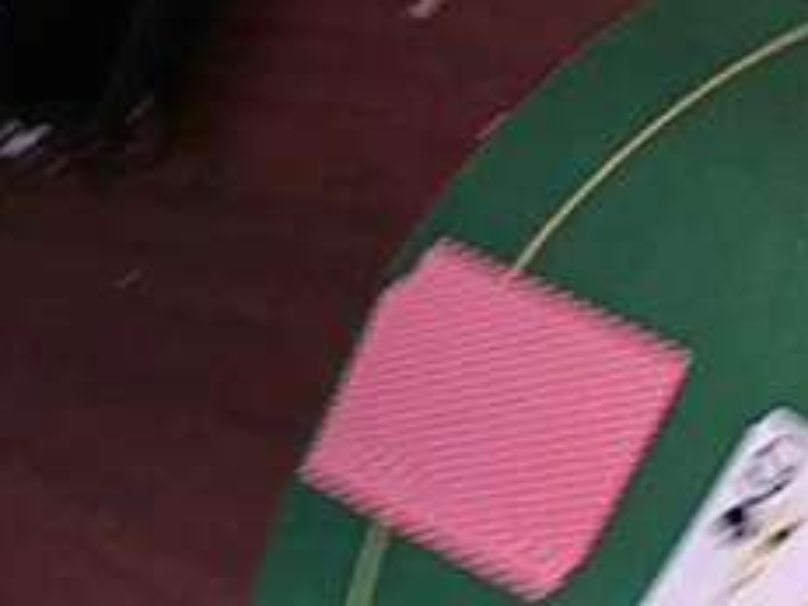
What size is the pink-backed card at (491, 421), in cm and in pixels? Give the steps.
Actual size ≈ 7.9 cm
Endpoints: (430, 545), (556, 291)
Size in the image = √((556 − 430)² + (545 − 291)²) = 284 px
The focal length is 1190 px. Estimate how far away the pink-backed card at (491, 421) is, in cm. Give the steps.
Distance = focal length × actual size ÷ size in the image = 1190 × 7.9 ÷ 284 = 33.1 cm
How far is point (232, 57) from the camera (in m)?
0.417
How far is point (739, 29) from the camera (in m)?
0.305
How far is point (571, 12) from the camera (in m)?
0.340
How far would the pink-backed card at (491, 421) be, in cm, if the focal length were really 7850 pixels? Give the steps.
Distance = focal length × actual size ÷ size in the image = 7850 × 7.9 ÷ 284 = 218.4 cm
